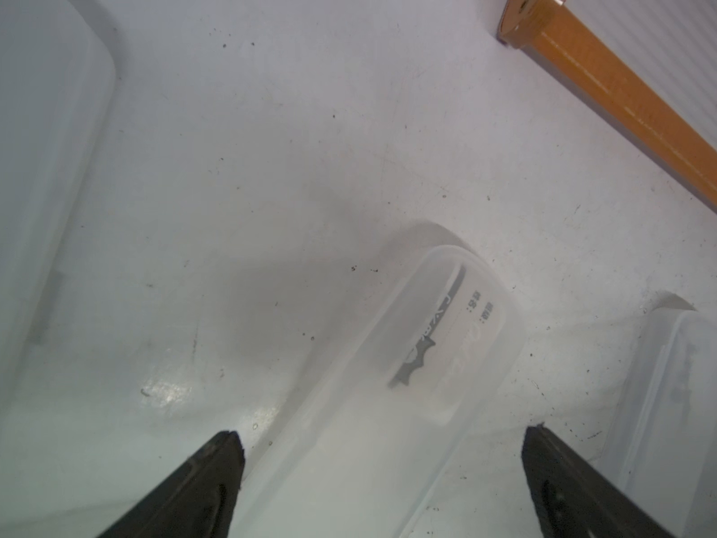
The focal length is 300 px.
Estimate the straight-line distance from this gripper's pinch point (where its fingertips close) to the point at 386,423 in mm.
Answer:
64

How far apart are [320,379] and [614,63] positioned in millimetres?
211

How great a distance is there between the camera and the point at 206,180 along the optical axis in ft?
0.41

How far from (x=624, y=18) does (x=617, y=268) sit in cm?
14.1

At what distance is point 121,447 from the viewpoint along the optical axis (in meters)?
0.12

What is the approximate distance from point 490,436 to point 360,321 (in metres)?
0.10

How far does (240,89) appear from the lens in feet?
0.41

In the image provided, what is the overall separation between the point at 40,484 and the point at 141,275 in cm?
8.0

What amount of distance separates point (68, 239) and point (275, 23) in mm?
113

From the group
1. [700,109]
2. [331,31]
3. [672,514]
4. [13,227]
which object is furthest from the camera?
[672,514]

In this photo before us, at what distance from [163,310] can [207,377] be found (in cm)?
3.1

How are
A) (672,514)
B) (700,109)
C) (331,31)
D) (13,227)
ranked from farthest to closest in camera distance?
(672,514), (700,109), (331,31), (13,227)

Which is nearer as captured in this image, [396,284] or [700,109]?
[396,284]

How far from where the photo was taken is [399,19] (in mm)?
142

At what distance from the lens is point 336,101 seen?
0.449 ft

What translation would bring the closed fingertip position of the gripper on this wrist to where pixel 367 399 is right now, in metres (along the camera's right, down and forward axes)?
(0.001, 0.010, 0.054)

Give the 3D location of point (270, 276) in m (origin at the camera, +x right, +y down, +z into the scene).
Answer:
(-0.038, 0.003, 0.134)

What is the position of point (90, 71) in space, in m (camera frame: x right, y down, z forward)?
(-0.097, -0.067, 0.113)

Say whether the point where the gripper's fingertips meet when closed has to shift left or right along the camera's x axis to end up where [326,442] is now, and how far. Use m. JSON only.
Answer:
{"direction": "left", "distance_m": 0.019}

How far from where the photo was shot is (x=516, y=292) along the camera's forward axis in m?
0.17

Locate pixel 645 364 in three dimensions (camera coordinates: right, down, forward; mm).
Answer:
(200, 62, 202)

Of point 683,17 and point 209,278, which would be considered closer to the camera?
point 209,278

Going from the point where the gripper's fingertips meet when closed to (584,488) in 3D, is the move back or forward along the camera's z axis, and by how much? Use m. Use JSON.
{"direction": "back", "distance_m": 0.025}

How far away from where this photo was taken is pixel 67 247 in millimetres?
115

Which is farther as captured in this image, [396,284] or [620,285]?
[620,285]

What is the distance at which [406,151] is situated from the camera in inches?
5.78

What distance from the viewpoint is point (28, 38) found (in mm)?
109
